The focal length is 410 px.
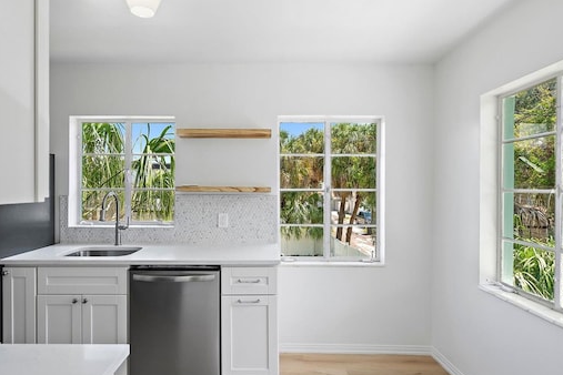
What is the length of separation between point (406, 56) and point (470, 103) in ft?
2.23

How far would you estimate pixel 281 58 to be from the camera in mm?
3274

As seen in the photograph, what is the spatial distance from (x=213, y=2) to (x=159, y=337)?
2100mm

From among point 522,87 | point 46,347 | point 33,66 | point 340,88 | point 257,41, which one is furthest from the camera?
point 340,88

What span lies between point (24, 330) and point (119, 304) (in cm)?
64

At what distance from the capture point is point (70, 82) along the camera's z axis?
3.36m

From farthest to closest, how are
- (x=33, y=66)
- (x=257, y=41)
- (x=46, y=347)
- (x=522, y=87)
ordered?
1. (x=257, y=41)
2. (x=522, y=87)
3. (x=46, y=347)
4. (x=33, y=66)

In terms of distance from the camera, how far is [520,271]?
8.20ft

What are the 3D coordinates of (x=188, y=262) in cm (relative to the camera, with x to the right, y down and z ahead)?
(-62, 49, 266)

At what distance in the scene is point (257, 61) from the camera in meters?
3.35

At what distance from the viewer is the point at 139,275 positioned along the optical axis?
8.65 ft

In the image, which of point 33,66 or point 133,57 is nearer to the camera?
point 33,66

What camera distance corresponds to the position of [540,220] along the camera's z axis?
2309 millimetres

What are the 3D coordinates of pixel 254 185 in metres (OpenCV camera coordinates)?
(-0.23, -0.02, 3.41)

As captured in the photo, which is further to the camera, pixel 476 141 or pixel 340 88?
pixel 340 88

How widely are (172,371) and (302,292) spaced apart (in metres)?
1.25

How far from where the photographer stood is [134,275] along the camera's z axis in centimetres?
264

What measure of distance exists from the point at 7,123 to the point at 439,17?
259 centimetres

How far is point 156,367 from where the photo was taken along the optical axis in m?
2.64

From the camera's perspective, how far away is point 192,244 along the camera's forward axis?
11.1 feet

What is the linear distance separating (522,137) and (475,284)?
100 centimetres

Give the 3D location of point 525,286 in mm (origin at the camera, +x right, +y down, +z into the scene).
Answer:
(1421, 578, 2439)

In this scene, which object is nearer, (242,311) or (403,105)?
(242,311)
